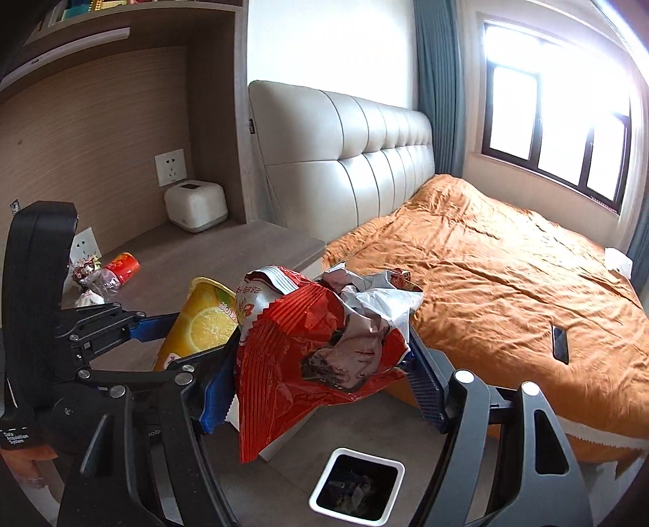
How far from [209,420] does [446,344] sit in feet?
2.271

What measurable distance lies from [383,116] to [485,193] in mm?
1439

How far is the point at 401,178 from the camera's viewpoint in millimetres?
1229

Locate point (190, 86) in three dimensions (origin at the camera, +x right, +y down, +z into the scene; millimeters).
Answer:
(-342, -458, 442)

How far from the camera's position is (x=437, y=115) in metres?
1.674

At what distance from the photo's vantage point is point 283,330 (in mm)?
83

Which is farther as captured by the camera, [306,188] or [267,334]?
[306,188]

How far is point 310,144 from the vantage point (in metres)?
0.691

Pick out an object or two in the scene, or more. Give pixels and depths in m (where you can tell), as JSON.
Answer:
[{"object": "rumpled orange cover", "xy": [487, 259], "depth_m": 0.905}, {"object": "white rounded tissue box", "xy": [196, 205], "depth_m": 0.473}, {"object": "black phone", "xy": [560, 343]}, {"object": "padded cream leather headboard", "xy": [345, 162], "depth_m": 0.859}, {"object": "white wall socket", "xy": [170, 166], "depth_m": 0.519}]

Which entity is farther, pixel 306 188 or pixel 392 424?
pixel 392 424

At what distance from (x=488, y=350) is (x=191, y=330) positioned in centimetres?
71.0

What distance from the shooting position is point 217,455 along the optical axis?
698 millimetres

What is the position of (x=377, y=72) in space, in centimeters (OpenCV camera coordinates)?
(31.7, -114.2, 111.5)

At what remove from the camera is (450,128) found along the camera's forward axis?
168.3cm

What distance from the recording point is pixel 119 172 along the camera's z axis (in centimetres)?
40.7

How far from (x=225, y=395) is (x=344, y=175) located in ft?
2.803

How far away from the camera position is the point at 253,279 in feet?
0.339

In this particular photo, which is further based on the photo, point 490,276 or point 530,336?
point 490,276
